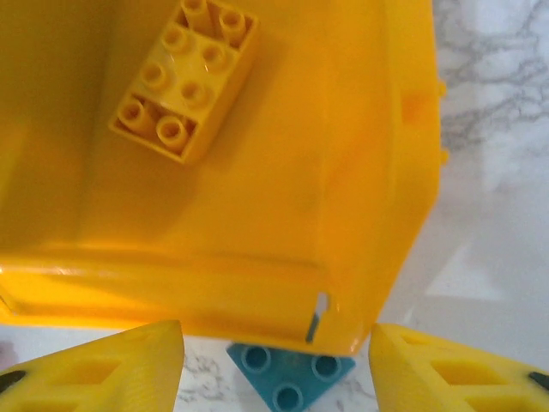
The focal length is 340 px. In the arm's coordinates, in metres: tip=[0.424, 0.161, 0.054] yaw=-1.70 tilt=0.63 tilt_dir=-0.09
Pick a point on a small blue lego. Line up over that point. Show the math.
Small blue lego: pixel (290, 379)
Going straight down, the gripper lands at: (276, 337)
Offset right in the picture ≈ 0.004 m
Offset up in the picture ≈ -0.018 m
Picture right, in the arm's axes = (cos(yaw), sin(yaw)) = (cos(-1.70), sin(-1.70)) = (-0.129, -0.992)
Picture up, in the arm's axes = (-sin(yaw), cos(yaw)) = (0.992, -0.129)
Move = offset right × picture right + offset up × picture up = 0.004 × (-0.129, -0.992) + (-0.018) × (0.992, -0.129) = (-0.018, -0.002) m
New position = tip + move = (0.424, 0.161) + (-0.018, -0.002) = (0.406, 0.159) m
Length of the move = √((-0.018)² + (-0.002)²) = 0.018 m
Lined up already (within 0.02 m)? 0.018 < 0.02, so yes
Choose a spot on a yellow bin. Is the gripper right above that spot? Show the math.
Yellow bin: pixel (273, 242)
Going straight down, the gripper lands at: (276, 337)
Offset right in the picture ≈ -0.002 m
Offset up in the picture ≈ 0.030 m
Picture right, in the arm's axes = (cos(yaw), sin(yaw)) = (cos(-1.70), sin(-1.70)) = (-0.129, -0.992)
Picture up, in the arm's axes = (-sin(yaw), cos(yaw)) = (0.992, -0.129)
Move = offset right × picture right + offset up × picture up = -0.002 × (-0.129, -0.992) + 0.030 × (0.992, -0.129) = (0.030, -0.002) m
New position = tip + move = (0.424, 0.161) + (0.030, -0.002) = (0.454, 0.159) m
Length of the move = √(0.030² + (-0.002)²) = 0.030 m
Lined up (within 0.02 m)? 0.030 ≥ 0.02, so no
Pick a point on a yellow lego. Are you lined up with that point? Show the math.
Yellow lego: pixel (174, 107)
Going straight down, the gripper lands at: (276, 337)
Offset right in the picture ≈ -0.039 m
Offset up in the picture ≈ 0.079 m
Picture right, in the arm's axes = (cos(yaw), sin(yaw)) = (cos(-1.70), sin(-1.70)) = (-0.129, -0.992)
Picture up, in the arm's axes = (-sin(yaw), cos(yaw)) = (0.992, -0.129)
Move = offset right × picture right + offset up × picture up = -0.039 × (-0.129, -0.992) + 0.079 × (0.992, -0.129) = (0.083, 0.028) m
New position = tip + move = (0.424, 0.161) + (0.083, 0.028) = (0.507, 0.189) m
Length of the move = √(0.083² + 0.028²) = 0.088 m
Lined up (within 0.02 m)? 0.088 ≥ 0.02, so no
